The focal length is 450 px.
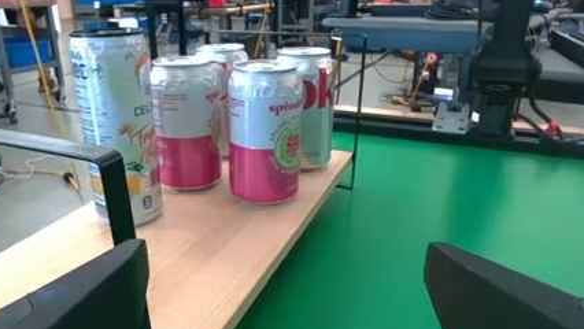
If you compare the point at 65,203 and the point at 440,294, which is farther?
the point at 65,203

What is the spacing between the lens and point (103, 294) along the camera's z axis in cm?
7.5

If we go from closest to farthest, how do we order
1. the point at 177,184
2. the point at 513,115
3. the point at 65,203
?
the point at 177,184 < the point at 513,115 < the point at 65,203

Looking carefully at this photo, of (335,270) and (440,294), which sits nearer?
(440,294)

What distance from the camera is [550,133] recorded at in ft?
2.346

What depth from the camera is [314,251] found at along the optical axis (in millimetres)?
415

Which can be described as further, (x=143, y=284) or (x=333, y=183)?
(x=333, y=183)

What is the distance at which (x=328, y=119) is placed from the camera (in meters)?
0.477

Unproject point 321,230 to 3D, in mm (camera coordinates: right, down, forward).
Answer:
(28, 67, 452)

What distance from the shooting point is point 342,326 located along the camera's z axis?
32.2cm

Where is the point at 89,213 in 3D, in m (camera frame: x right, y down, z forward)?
(-0.182, 0.044, 0.382)

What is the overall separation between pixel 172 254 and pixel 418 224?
0.881 ft

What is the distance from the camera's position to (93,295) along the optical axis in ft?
0.233

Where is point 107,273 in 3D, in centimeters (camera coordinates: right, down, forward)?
(-3.4, 2.0, 7.9)

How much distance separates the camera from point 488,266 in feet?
0.306

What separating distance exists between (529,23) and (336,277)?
0.439m

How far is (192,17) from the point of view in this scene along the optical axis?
161.41 inches

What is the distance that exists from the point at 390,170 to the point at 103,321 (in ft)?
1.864

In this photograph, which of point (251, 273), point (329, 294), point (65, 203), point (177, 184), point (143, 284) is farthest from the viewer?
point (65, 203)

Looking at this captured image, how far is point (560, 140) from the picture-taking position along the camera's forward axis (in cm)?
69.2

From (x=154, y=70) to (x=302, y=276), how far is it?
0.728ft

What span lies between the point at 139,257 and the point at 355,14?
3.952ft

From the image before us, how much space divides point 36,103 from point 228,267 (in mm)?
3877
